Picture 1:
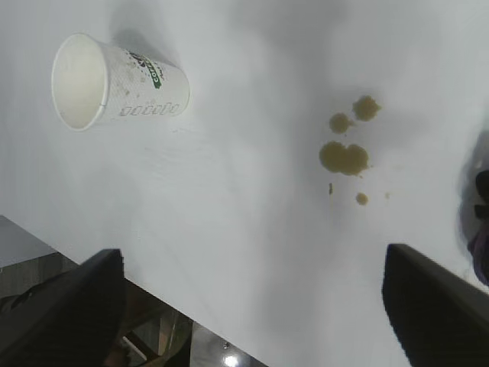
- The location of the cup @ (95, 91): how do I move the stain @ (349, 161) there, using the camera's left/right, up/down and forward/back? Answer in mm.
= left 210 / up 58 / forward 1
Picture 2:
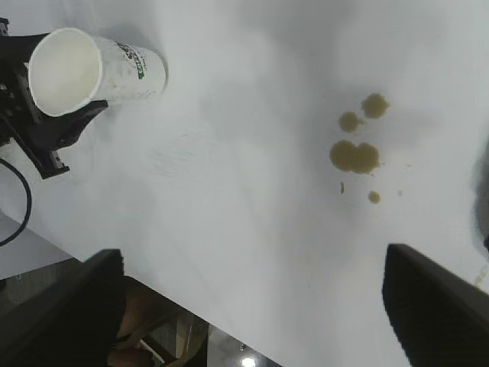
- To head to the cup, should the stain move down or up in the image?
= up
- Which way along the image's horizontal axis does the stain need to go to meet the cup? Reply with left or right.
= left
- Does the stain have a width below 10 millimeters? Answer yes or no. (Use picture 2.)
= No
